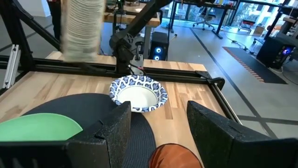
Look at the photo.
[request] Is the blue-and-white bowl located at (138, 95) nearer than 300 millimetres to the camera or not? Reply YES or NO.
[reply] NO
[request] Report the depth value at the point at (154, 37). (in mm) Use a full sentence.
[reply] Relative to the camera, the point at (154, 37) sits at a depth of 2134 millimetres.
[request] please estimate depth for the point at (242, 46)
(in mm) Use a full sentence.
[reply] Measured from the camera, the point at (242, 46) is 3782 millimetres away.
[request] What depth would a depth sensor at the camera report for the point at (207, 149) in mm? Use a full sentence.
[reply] Relative to the camera, the point at (207, 149) sits at a depth of 78 millimetres.
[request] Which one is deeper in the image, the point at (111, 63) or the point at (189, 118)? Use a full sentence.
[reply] Comparing the point at (189, 118) with the point at (111, 63), the object at greater depth is the point at (111, 63).
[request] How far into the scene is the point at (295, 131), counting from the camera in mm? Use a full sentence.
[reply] By my estimate, the point at (295, 131) is 1642 millimetres from the camera.
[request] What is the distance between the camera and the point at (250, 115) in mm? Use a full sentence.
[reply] The camera is separated from the point at (250, 115) by 1766 millimetres.
